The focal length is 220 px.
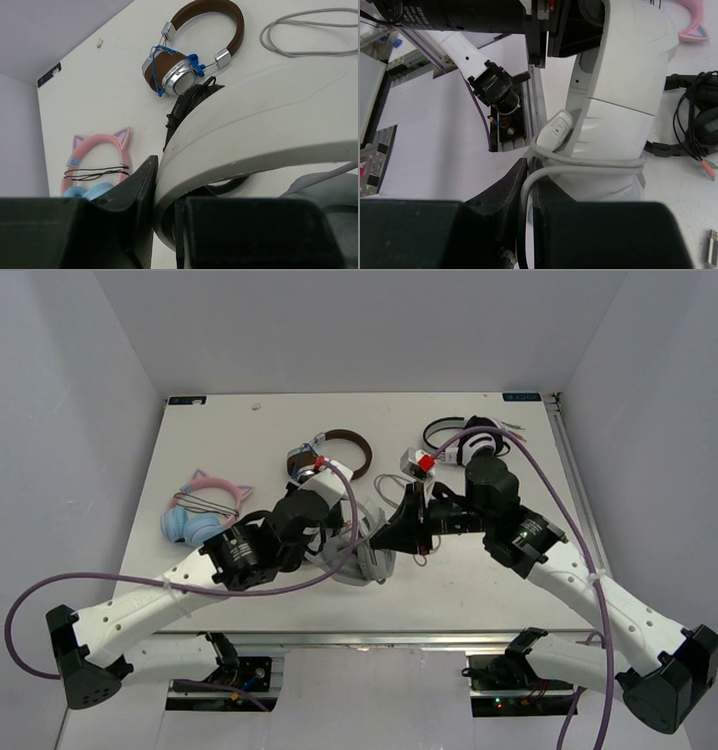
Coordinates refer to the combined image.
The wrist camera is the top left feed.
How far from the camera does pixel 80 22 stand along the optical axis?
0.583 m

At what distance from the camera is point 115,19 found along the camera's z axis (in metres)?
0.593

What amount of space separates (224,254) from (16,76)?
0.828 meters

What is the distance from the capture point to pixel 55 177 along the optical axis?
56.5 cm

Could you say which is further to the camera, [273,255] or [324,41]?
[324,41]

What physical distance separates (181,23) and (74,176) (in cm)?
40.0

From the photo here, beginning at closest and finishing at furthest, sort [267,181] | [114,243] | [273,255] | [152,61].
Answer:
[273,255]
[114,243]
[267,181]
[152,61]

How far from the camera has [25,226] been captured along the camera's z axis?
0.032m

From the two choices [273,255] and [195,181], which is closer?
[273,255]

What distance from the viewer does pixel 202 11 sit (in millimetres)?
452

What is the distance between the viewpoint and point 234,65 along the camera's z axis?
41.4cm

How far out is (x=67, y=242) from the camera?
3.3 cm

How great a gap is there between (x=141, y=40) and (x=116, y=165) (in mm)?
304

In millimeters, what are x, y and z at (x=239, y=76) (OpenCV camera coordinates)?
(119, -111, 405)

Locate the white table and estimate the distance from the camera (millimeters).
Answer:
(302,39), 369 millimeters

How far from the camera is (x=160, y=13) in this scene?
52.4 centimetres

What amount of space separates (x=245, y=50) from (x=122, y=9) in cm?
37.4

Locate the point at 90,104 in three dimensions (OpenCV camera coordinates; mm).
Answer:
(-216, -81, 563)
